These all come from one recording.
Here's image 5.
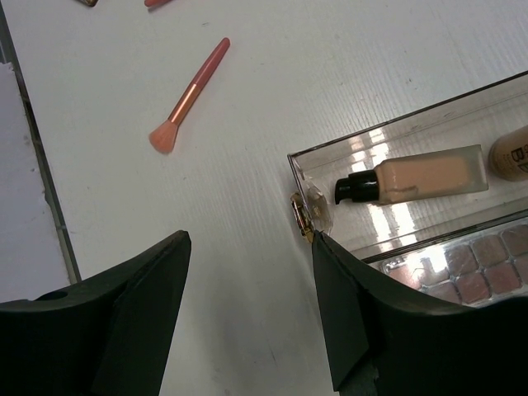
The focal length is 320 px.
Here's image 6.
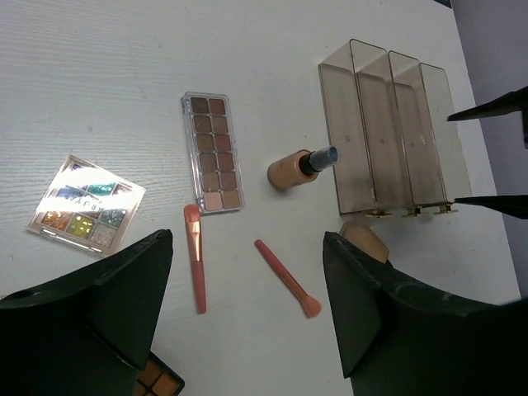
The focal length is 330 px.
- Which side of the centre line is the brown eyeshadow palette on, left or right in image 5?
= right
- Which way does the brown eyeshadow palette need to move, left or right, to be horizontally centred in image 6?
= right
